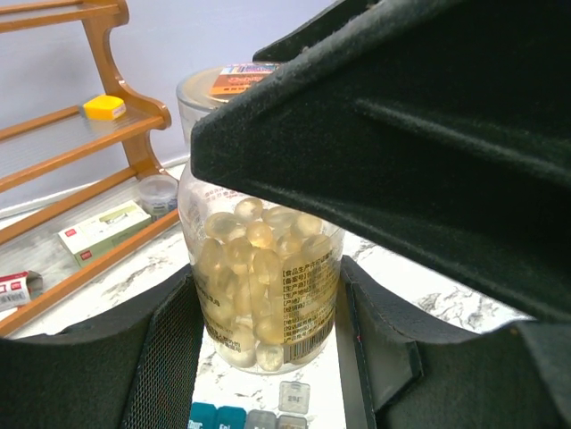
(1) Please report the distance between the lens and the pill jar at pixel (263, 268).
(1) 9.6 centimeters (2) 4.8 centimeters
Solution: (1)
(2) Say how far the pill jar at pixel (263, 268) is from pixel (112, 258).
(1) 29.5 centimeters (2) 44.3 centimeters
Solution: (2)
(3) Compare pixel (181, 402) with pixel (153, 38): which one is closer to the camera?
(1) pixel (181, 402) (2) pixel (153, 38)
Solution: (1)
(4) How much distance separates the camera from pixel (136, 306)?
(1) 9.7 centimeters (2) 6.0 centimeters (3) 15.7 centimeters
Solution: (1)
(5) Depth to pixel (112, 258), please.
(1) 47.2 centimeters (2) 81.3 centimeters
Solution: (1)
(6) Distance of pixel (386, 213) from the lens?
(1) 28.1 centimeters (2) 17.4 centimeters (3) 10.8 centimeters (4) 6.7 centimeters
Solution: (4)
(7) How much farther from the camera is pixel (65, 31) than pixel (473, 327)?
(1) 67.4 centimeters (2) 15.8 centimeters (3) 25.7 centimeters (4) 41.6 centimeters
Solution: (4)
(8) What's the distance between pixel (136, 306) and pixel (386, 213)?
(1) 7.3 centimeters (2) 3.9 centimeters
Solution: (1)
